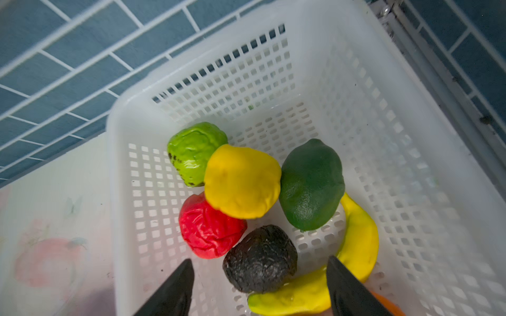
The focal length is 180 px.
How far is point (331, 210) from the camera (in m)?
0.163
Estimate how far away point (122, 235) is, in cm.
15.9
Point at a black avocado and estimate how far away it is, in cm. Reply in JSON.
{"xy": [261, 261], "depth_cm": 16.4}
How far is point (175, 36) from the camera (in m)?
0.268
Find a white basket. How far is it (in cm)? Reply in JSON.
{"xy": [303, 73], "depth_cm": 22.5}
